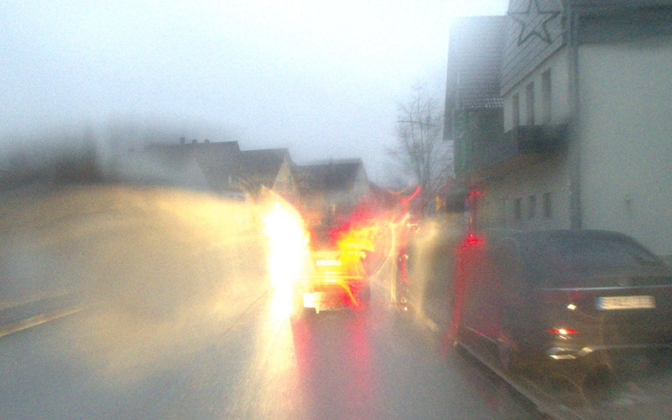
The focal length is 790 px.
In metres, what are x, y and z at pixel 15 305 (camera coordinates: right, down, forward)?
(-5.47, 1.55, 13.45)

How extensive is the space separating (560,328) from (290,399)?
8.65ft

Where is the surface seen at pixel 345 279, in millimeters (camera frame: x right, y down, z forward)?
(204, 1365, 16208)

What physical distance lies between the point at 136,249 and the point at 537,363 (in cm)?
1731

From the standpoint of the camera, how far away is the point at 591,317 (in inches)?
296

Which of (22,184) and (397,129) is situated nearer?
(397,129)

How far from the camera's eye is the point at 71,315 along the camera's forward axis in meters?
13.9

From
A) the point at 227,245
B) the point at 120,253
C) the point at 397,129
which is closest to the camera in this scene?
the point at 120,253

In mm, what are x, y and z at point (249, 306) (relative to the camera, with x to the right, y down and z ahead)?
(-1755, 1856, 15930)

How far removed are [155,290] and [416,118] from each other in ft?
32.8

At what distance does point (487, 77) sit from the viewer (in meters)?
37.2

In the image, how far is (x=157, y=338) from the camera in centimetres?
1117

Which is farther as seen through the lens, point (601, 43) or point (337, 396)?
point (601, 43)

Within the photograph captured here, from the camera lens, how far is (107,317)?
540 inches

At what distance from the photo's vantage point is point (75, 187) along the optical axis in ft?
155

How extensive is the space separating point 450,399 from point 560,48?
1436 cm

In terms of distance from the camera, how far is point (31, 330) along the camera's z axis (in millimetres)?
11993

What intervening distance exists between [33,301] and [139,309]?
6.51 feet

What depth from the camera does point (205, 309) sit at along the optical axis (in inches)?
611

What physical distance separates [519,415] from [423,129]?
61.5ft

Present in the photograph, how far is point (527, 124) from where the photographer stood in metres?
23.2

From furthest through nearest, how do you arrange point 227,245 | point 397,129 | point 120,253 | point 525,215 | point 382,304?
point 227,245 > point 397,129 > point 525,215 > point 120,253 > point 382,304

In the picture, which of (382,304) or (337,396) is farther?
(382,304)
